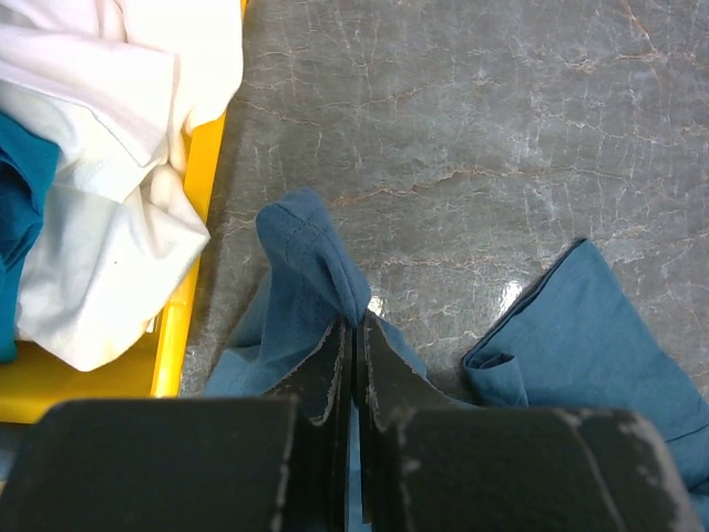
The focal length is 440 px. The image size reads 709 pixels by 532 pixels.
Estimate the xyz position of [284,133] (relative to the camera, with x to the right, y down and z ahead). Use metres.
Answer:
(-0.046, -0.080, 0.259)

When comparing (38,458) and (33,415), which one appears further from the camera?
(33,415)

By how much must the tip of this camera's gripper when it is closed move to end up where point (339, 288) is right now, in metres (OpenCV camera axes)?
(-0.005, -0.012, -0.010)

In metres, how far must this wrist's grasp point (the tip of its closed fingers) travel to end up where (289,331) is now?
0.034

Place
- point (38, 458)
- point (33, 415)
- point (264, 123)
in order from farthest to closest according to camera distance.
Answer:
point (264, 123) → point (33, 415) → point (38, 458)

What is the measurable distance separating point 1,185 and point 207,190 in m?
0.073

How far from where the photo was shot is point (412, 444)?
0.104 feet

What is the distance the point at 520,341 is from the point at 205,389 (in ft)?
0.728

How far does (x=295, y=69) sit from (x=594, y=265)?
258mm

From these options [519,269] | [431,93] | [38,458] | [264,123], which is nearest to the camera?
[38,458]

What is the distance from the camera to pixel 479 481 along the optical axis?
0.030 m

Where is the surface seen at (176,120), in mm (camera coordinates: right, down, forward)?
(-79, -63, 184)

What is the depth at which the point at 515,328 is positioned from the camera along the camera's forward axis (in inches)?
12.61

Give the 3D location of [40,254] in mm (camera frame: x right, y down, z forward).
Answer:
(-142, -6, 191)

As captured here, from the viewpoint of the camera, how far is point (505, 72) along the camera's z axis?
0.291 meters

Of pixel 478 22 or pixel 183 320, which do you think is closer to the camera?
pixel 183 320

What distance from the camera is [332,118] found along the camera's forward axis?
0.265m

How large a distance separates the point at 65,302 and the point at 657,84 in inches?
16.16

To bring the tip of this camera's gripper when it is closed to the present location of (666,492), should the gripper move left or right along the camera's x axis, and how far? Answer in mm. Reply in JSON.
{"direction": "right", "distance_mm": 23}

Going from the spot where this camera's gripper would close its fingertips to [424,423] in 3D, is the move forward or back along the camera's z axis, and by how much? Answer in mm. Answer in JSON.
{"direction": "back", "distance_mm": 117}

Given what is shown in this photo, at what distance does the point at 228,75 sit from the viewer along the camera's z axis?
0.597ft

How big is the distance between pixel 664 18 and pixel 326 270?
13.67 inches

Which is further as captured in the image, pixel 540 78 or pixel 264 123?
pixel 540 78

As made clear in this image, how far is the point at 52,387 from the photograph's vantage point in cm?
19.6

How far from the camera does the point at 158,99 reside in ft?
0.581

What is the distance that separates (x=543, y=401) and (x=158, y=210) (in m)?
0.302

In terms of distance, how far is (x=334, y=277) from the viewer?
5.59 inches
